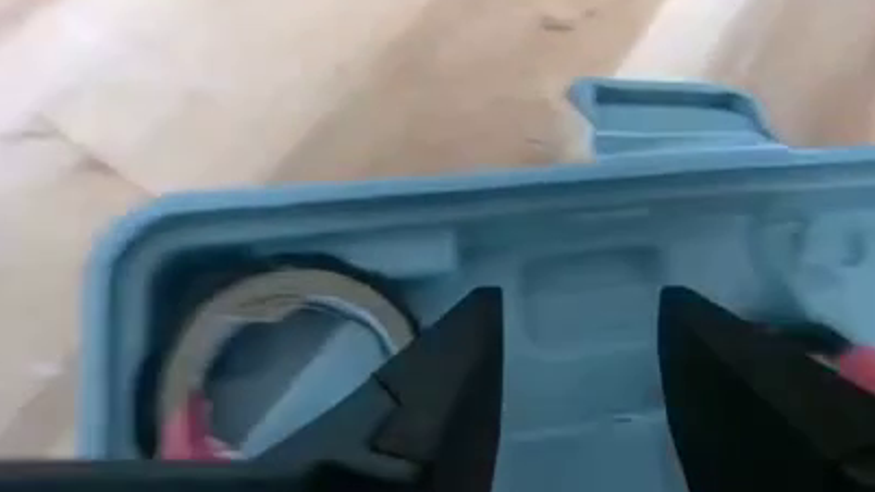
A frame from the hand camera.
> If you want to line up with the case at pixel x=769, y=268, is it a left or a right move?
Confirmed: right.
> please estimate depth for the case at pixel x=769, y=268
Approximately 14.8 centimetres.
